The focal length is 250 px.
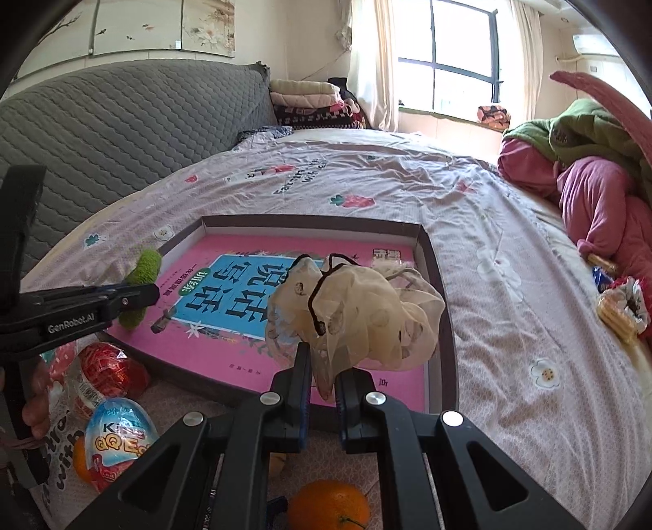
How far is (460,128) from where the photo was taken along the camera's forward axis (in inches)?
79.80

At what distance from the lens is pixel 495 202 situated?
16.26 inches

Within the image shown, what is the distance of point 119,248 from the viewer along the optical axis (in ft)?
1.045

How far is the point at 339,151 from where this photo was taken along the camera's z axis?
731 mm

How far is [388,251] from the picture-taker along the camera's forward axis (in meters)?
0.275

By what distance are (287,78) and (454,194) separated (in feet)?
8.747

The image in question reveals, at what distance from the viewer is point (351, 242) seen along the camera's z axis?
29.4cm

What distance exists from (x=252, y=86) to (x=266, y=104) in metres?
0.219

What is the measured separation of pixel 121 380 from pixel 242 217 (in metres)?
0.256

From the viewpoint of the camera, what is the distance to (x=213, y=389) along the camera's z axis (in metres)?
0.127

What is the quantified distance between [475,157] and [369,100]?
6.091ft

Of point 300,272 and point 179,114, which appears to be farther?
point 179,114

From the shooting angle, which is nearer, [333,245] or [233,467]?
[233,467]

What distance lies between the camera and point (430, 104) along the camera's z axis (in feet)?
7.917

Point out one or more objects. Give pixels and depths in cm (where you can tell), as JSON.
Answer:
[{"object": "headboard", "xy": [122, 122]}, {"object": "bed", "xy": [510, 366], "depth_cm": 15.3}, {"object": "shallow tray", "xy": [443, 309]}, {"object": "cream scrunchie", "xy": [366, 309], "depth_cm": 9.9}, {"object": "orange", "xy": [328, 506]}, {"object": "book", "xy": [228, 309], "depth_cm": 21.1}]

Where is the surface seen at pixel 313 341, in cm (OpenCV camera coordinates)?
(-0.5, 2.4, 10.8)

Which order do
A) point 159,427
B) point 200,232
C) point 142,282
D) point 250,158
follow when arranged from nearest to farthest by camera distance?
1. point 159,427
2. point 142,282
3. point 200,232
4. point 250,158

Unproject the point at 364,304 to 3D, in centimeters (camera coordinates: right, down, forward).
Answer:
(1.6, 0.8, 9.9)
